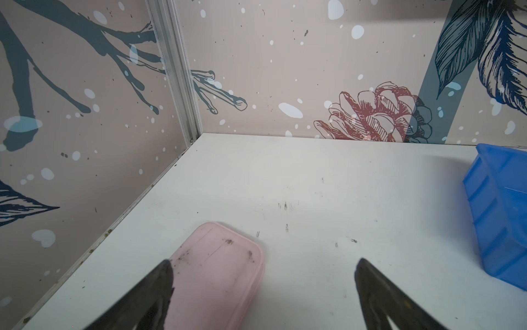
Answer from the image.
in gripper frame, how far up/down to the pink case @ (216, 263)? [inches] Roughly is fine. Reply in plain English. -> The gripper's vertical error to the pink case @ (216, 263), expressed in its own frame, is 3 inches down.
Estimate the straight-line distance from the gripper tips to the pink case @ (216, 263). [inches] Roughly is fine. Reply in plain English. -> From the fingertips, the distance to the pink case comes to 4 inches.
